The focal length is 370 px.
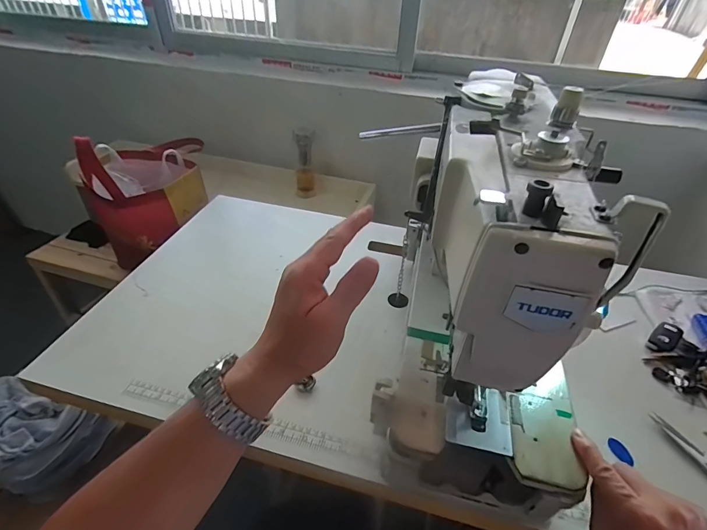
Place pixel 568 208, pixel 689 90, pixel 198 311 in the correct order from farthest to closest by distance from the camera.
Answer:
pixel 689 90
pixel 198 311
pixel 568 208

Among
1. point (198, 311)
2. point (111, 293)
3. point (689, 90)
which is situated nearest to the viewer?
point (111, 293)

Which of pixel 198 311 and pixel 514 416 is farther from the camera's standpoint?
pixel 198 311

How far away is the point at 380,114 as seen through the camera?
109.7cm

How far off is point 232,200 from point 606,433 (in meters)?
0.832

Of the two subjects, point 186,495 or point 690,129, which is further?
point 690,129

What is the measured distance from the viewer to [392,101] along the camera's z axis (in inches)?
42.19

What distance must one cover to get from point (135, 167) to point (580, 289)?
1158 millimetres

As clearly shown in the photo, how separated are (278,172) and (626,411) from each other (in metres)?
1.030

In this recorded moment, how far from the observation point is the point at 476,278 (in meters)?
0.258

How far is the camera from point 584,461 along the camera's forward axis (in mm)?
349

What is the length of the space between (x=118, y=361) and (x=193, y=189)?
484 mm

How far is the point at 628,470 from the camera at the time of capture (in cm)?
34.3

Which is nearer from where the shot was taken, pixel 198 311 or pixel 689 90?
pixel 198 311

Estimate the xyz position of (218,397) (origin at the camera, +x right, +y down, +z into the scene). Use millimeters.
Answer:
(-102, 100, 280)

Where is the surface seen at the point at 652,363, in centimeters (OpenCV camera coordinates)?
(45.8, 15.0, 56.7)

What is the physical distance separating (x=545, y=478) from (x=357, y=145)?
3.289ft

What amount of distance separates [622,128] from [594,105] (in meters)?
0.100

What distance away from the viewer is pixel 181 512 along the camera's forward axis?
0.882 feet

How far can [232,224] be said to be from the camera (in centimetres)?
90.1

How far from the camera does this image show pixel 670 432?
1.579ft

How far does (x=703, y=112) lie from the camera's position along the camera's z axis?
91.6 centimetres

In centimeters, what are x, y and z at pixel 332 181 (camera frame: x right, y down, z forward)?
(-6.9, -27.0, 120.2)
